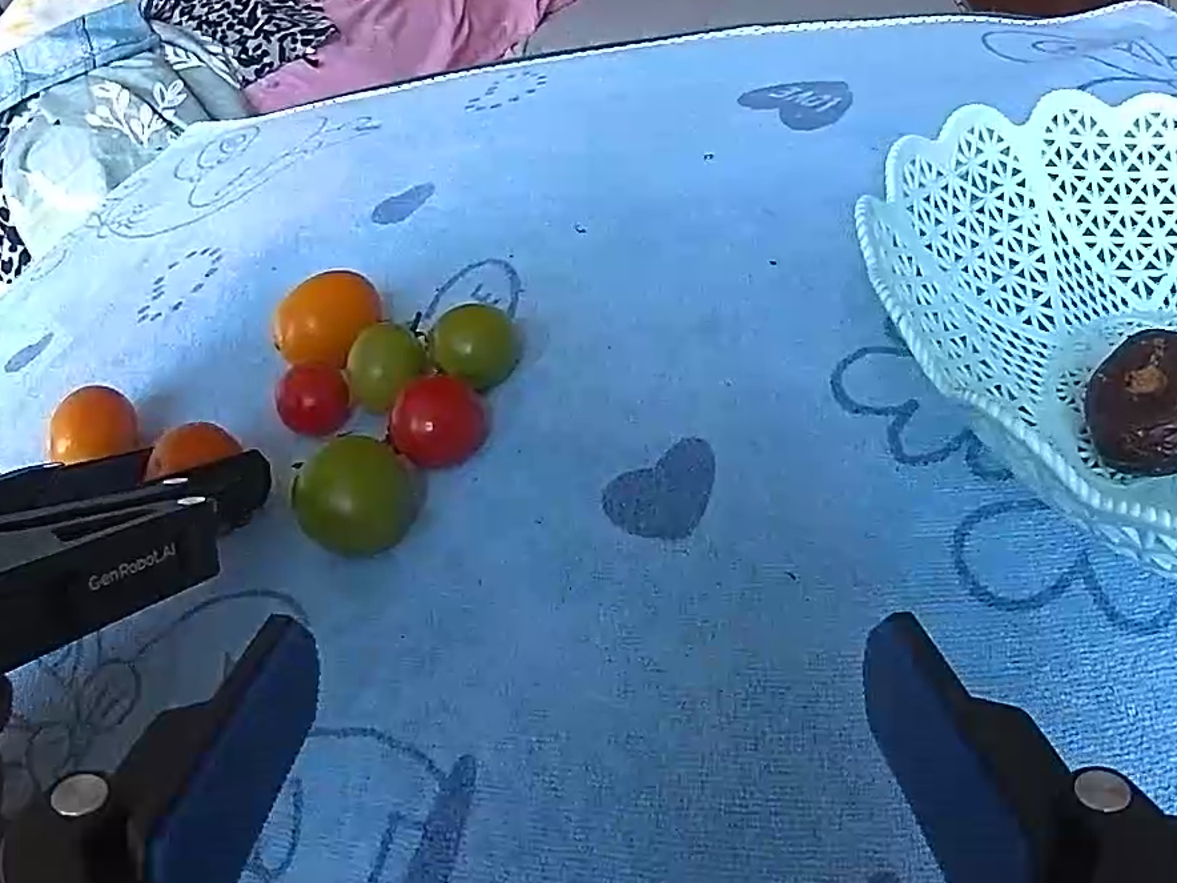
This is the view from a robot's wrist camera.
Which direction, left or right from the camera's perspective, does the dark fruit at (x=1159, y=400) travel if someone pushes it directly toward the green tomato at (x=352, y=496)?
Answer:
Left
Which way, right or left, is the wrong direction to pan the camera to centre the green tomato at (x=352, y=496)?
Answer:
Right
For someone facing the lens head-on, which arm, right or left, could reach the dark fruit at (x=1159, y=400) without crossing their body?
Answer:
Left
